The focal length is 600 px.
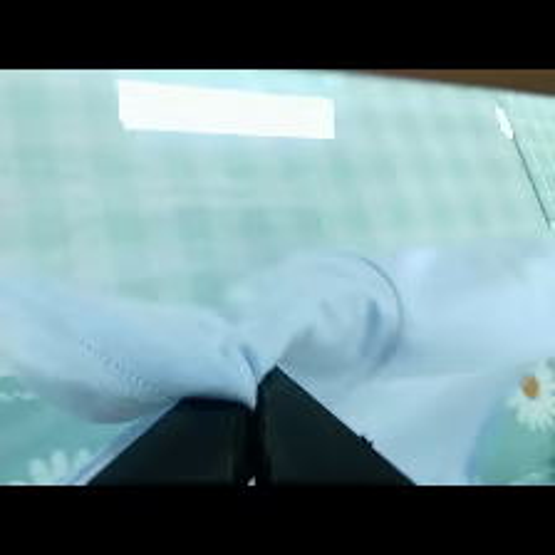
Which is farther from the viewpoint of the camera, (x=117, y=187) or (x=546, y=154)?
(x=546, y=154)

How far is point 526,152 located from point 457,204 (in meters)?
0.23

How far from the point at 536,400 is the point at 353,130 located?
446mm

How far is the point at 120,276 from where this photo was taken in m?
0.59

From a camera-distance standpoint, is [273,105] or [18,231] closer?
[18,231]

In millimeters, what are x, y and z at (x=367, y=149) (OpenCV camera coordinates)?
(152, -191, 828)

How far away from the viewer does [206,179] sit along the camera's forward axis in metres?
0.68

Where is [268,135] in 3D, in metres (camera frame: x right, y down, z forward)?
(0.013, -0.193, 0.753)

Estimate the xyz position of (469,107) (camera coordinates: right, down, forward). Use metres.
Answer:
(0.346, -0.295, 0.976)

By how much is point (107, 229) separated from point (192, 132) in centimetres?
17.4

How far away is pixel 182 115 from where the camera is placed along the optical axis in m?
0.70

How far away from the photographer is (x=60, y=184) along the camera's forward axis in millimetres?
595

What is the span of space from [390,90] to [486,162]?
0.20m

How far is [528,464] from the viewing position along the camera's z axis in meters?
0.76

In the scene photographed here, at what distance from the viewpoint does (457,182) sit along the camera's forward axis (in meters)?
0.89

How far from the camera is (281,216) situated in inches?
27.90

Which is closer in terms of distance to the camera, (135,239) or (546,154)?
(135,239)

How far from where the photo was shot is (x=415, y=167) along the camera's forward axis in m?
0.86

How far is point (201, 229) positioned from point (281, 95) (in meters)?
0.25

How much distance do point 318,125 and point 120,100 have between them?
270 millimetres

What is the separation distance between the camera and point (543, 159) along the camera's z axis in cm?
102.2
